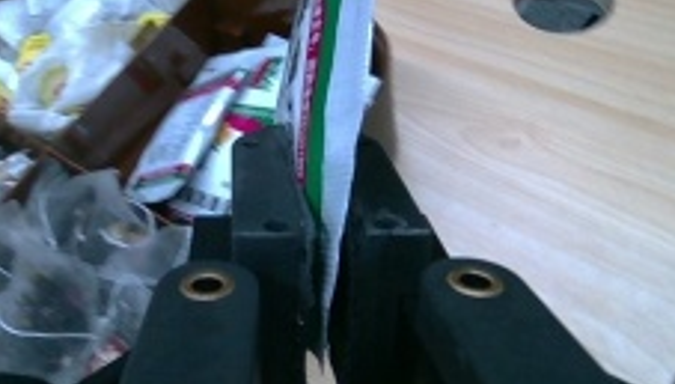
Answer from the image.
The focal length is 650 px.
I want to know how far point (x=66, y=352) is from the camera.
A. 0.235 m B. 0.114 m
A. 0.235 m
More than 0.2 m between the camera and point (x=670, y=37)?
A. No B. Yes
B. Yes
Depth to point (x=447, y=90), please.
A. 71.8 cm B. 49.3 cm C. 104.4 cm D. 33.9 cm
D. 33.9 cm
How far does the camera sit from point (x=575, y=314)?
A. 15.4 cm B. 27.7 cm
B. 27.7 cm
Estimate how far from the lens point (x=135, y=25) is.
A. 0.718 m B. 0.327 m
B. 0.327 m
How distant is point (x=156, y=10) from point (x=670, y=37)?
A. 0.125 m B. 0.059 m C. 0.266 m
C. 0.266 m
